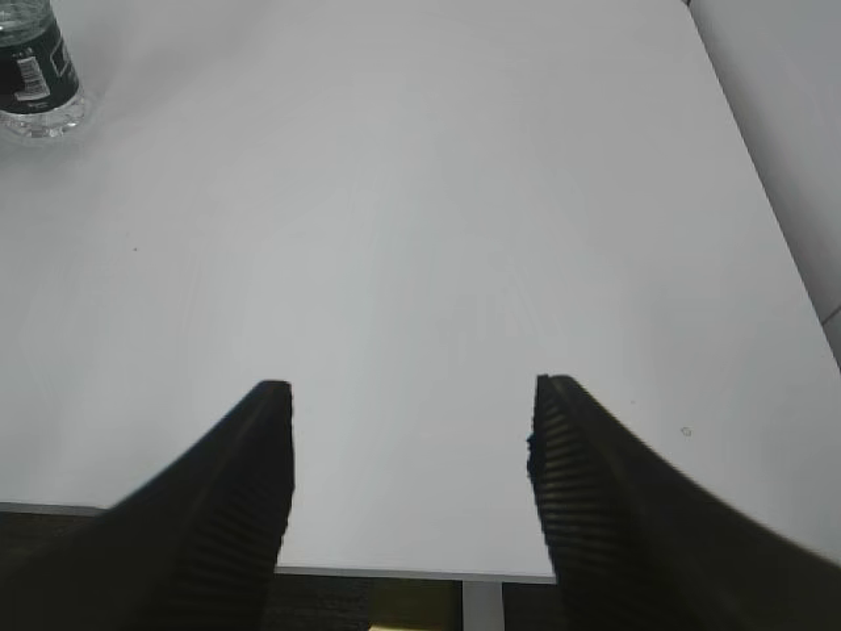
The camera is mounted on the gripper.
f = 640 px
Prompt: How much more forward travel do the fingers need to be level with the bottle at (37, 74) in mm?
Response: 322 millimeters

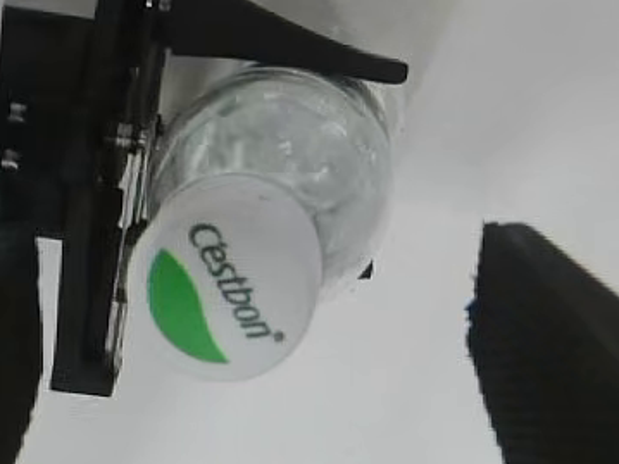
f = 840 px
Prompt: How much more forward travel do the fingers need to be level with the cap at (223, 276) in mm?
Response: 14 millimeters

